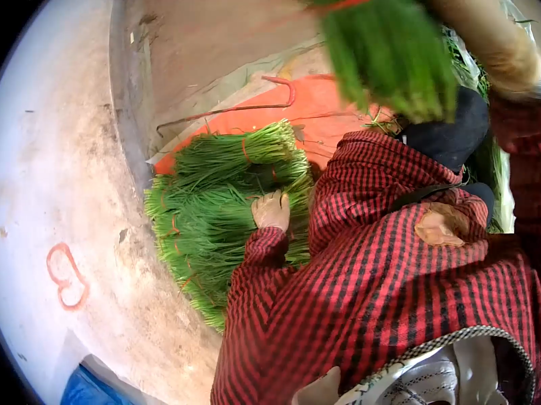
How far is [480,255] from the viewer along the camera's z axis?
4.58 inches

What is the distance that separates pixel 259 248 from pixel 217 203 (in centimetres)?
26.8

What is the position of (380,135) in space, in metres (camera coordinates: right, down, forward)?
(0.193, -0.121, 0.320)

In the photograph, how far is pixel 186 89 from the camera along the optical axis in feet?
2.57

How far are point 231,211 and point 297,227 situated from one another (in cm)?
20.1

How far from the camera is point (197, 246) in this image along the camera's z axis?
653 millimetres

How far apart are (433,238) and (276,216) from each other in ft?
1.36

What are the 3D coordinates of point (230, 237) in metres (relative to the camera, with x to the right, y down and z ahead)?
(-0.120, 0.104, 0.612)

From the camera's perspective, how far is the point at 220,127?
765mm

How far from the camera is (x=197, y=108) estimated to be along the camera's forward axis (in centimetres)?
79.3

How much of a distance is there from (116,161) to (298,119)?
2.673ft

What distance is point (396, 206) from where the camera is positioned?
0.873ft

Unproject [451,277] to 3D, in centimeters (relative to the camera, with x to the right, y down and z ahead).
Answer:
(15.0, 6.4, 11.6)

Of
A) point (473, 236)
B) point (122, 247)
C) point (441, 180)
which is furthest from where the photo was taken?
point (122, 247)

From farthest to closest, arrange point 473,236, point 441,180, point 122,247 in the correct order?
point 122,247 → point 441,180 → point 473,236

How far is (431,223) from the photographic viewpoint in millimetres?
183

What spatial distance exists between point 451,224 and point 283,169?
0.53 m

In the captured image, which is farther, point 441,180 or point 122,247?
point 122,247

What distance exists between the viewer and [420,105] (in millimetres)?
118

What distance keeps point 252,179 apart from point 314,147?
0.24 m

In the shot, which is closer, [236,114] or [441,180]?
[441,180]

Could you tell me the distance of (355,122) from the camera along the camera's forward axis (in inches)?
24.97
